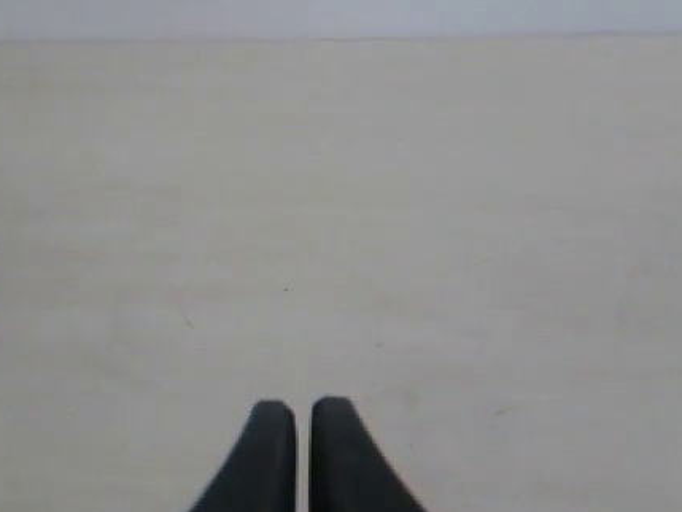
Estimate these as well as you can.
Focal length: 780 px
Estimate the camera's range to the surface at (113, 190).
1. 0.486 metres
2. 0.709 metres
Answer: 1.
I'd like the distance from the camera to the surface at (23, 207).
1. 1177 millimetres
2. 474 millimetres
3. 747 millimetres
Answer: 2.
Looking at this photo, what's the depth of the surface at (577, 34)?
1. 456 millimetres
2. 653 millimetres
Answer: 2.
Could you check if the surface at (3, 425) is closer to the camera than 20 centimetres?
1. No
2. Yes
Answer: 1.
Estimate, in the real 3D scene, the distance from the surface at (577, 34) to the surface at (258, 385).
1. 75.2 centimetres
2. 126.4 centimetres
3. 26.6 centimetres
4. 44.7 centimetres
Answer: 4.
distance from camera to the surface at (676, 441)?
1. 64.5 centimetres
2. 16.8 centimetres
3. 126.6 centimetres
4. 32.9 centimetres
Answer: 4.
